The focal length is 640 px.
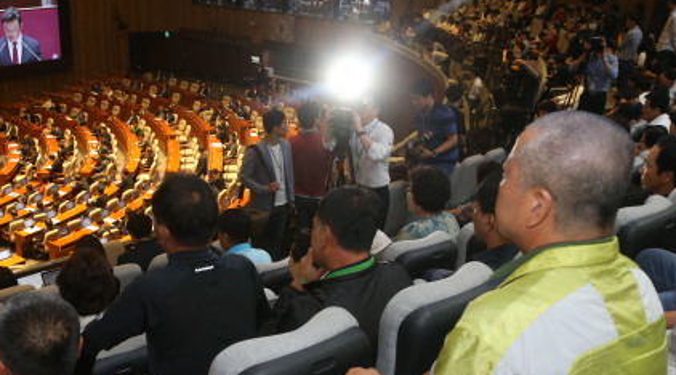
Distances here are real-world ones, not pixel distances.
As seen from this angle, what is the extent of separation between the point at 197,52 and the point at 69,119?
6.86 metres

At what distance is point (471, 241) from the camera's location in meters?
3.01

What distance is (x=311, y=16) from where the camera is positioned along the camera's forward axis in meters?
18.6

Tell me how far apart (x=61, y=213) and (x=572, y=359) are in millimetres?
8951

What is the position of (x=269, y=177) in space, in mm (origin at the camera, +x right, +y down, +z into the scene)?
(-504, -75, 4674)

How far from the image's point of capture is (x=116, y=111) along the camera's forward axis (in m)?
15.0

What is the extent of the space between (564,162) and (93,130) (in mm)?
14214

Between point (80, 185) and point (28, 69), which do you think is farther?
point (28, 69)

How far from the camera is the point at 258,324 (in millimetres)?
2160

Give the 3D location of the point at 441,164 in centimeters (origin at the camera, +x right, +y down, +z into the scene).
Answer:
(82, -18, 529)

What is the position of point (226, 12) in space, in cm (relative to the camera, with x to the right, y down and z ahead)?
(-342, -534, 1963)

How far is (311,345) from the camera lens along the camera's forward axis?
5.18ft

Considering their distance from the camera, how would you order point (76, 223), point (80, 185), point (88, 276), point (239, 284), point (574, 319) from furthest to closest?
point (80, 185) → point (76, 223) → point (88, 276) → point (239, 284) → point (574, 319)

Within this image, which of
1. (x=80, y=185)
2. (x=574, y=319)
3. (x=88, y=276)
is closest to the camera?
(x=574, y=319)

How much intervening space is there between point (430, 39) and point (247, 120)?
13.7 feet

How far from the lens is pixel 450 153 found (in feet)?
17.4

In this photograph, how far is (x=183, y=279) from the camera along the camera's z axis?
6.31 feet

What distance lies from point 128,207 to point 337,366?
799 cm

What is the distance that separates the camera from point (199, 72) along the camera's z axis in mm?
19948

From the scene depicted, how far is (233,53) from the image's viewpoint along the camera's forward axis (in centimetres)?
1927

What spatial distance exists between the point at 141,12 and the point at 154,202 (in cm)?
1954

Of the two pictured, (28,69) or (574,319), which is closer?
(574,319)

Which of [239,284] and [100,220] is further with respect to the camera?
[100,220]
